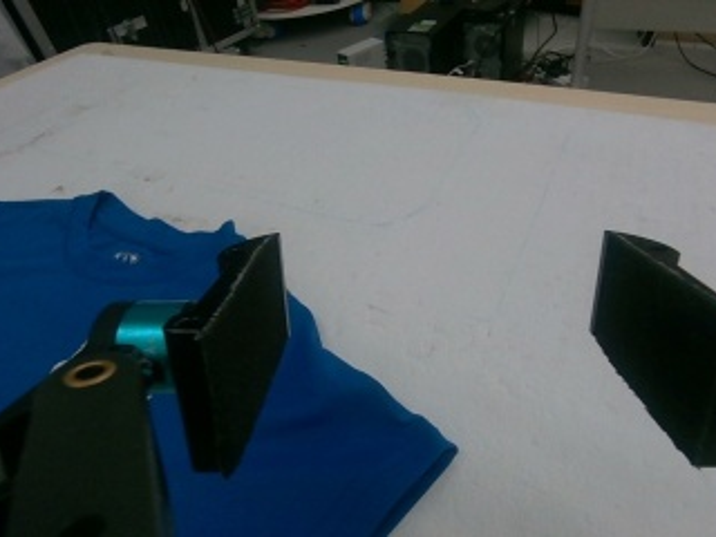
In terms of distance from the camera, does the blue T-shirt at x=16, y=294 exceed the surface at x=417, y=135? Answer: no
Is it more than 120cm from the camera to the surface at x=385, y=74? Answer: no
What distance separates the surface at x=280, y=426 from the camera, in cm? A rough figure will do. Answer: 22cm
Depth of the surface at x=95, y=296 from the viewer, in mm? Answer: 304mm
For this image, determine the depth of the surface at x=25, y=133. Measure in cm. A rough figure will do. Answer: 51cm
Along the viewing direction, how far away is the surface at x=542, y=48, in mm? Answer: 1976mm
